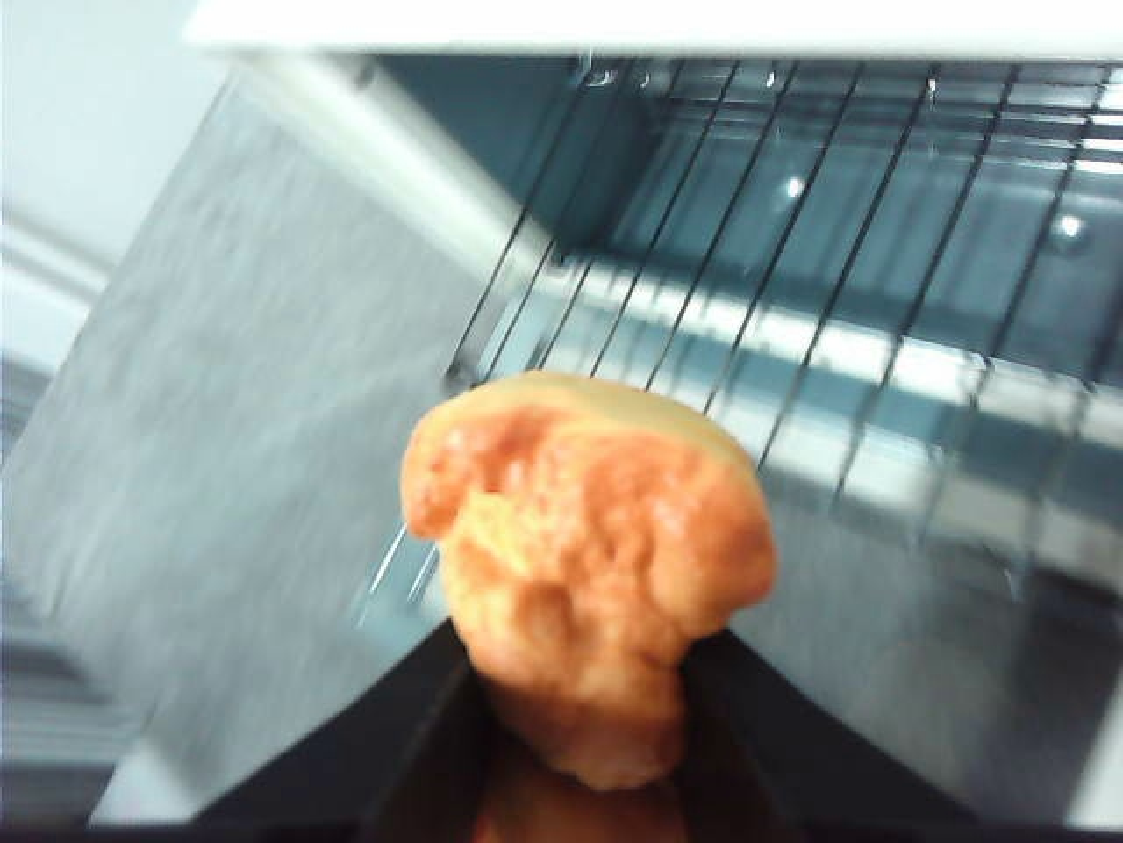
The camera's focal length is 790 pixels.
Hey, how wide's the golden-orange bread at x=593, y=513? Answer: about 0.039 metres
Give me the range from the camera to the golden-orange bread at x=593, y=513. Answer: about 0.087 metres
